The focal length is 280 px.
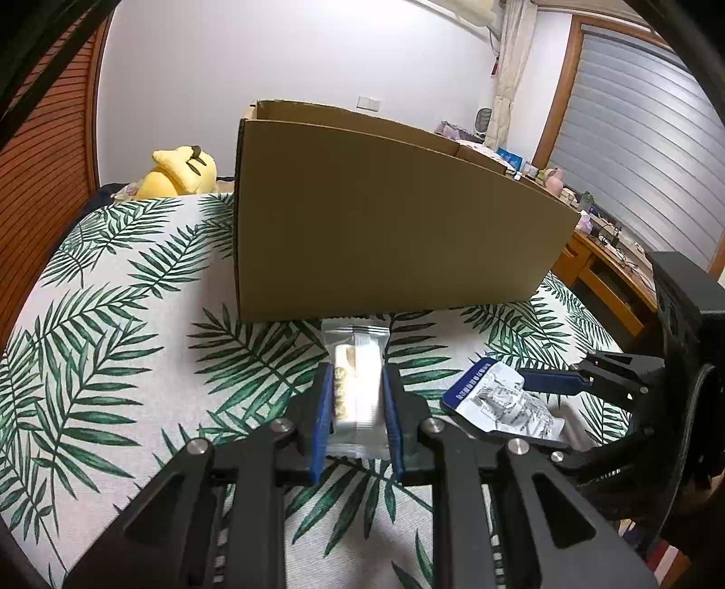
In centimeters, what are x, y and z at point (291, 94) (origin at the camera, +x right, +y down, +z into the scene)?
(-45.6, -137.1, 143.5)

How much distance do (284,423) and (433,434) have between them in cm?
4.6

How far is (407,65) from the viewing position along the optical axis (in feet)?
4.866

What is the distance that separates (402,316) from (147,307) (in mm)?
192

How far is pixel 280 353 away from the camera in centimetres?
16.1

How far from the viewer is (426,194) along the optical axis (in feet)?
0.468

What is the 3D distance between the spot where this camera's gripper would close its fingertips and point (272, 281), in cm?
7.2

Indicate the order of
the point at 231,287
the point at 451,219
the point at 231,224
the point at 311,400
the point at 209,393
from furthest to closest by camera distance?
the point at 231,224 > the point at 231,287 > the point at 451,219 > the point at 209,393 > the point at 311,400

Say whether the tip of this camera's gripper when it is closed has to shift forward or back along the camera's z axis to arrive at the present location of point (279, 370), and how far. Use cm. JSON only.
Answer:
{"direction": "forward", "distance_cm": 2.1}

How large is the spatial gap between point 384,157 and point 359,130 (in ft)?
0.812

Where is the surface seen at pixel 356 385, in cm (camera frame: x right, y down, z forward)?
(-0.1, 3.5, 11.3)

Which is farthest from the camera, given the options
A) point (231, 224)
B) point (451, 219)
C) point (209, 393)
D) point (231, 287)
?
point (231, 224)

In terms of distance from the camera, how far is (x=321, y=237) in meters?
0.143

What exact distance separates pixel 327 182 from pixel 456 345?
5.95 inches

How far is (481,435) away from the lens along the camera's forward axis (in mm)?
141

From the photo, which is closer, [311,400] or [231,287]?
[311,400]

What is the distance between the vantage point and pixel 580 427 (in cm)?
16.2

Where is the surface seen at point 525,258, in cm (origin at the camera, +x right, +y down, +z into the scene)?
(15.5, -3.9, 22.5)

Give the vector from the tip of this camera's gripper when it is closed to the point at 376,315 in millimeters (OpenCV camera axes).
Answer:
(12, -24, 77)

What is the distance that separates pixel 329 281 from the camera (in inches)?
6.61

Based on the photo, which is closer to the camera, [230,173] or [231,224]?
[231,224]

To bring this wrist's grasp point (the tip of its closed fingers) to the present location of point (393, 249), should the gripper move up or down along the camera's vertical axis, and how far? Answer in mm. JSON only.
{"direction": "up", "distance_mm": 66}

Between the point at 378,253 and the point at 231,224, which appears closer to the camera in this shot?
the point at 378,253

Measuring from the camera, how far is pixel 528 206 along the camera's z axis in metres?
0.175

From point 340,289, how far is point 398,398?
9.5 centimetres

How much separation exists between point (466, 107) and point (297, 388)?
8.511ft

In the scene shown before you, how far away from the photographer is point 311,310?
181 mm
